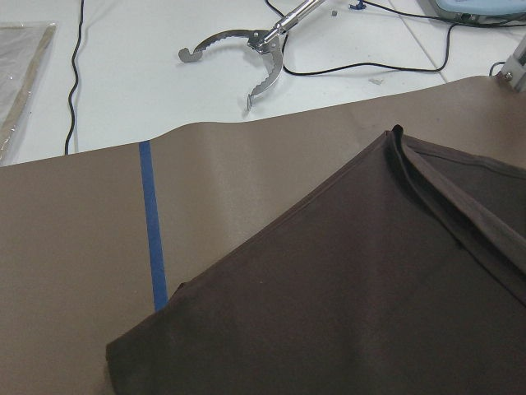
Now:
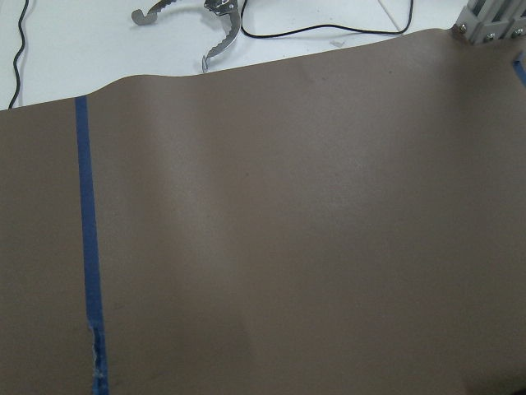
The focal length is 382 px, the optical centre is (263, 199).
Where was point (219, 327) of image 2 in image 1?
[284, 376]
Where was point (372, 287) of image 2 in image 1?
[431, 339]
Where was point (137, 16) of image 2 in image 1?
[184, 54]
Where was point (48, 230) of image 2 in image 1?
[119, 273]
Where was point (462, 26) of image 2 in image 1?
[507, 74]
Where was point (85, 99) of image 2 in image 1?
[148, 144]
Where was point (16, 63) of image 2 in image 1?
[70, 99]
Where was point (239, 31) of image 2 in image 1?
[281, 70]
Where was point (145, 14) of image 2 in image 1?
[191, 52]
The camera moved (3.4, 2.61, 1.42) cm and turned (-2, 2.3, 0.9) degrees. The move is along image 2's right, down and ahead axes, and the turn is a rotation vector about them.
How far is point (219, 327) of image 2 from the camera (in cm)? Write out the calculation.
In image 1: (284, 376)
Lens distortion: small
Corrected for the turn = (284, 376) rotated by (2, -2.3, -0.9) degrees = (271, 360)
Disparity in x = 271 - 219 = 52 px
Pixels from centre = 271 - 263 = 8 px
Depth = (focal length * move right - pixels from centre * move ahead) / disparity = (382 * 3.4 - 8 * 1.42) / 52 = (1298.8 - 11.36) / 52 = 1287.44 / 52 = 24.8 cm
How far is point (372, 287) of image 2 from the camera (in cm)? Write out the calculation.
In image 1: (431, 339)
Lens distortion: small
Corrected for the turn = (431, 339) rotated by (2, -2.3, -0.9) degrees = (413, 319)
Disparity in x = 413 - 372 = 41 px
Pixels from centre = 413 - 263 = 150 px
Depth = (focal length * move right - pixels from centre * move ahead) / disparity = (382 * 3.4 - 150 * 1.42) / 41 = (1298.8 - 213) / 41 = 1085.8 / 41 = 26.5 cm
